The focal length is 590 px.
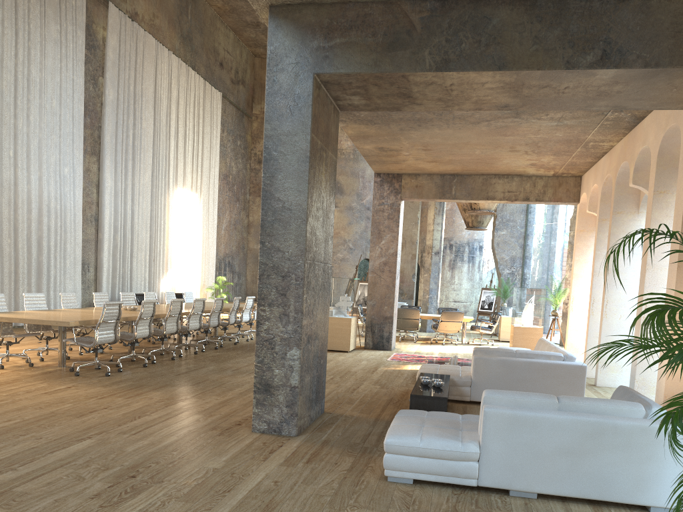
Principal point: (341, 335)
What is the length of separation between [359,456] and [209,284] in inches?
771

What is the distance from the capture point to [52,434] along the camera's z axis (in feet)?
16.7

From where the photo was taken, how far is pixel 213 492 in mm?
3932

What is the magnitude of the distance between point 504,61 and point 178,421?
439cm

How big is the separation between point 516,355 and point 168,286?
15.3 metres

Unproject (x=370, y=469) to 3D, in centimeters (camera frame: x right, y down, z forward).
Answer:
(23, 105, 459)

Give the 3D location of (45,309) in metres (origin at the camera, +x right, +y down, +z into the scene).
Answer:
(-4.78, -0.41, 9.45)

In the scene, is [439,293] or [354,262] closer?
[439,293]

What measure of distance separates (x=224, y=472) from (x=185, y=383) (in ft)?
12.0

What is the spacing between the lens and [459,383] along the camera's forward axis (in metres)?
7.39

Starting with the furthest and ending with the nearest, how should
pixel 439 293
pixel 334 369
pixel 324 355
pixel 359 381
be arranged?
pixel 439 293, pixel 334 369, pixel 359 381, pixel 324 355

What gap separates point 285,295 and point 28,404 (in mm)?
3083

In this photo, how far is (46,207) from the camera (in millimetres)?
14021

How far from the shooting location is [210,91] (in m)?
22.3

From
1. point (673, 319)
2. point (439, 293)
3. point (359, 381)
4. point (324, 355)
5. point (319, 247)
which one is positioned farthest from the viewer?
point (439, 293)

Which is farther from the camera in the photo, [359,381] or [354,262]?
[354,262]

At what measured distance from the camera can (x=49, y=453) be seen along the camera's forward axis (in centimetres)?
456

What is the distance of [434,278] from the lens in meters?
18.7

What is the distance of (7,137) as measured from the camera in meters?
12.7

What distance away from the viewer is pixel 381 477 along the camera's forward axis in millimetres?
4432

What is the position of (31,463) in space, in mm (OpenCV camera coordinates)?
(-2291, 943, 4325)

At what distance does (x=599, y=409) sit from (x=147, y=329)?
23.3 ft

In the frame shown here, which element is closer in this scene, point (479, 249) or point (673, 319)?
point (673, 319)
